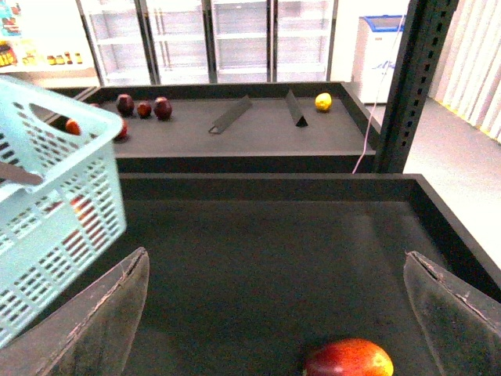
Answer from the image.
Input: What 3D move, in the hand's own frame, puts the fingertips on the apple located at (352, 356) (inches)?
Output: right by 5.0 in; down by 12.8 in; forward by 6.7 in
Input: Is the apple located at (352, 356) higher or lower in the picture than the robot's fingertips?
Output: lower
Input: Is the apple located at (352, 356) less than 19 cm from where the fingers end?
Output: no
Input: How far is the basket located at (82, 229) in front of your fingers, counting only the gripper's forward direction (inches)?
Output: about 10.1 in
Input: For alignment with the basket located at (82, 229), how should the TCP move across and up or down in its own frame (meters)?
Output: left by 0.233 m; down by 0.180 m
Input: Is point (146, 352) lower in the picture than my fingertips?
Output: yes
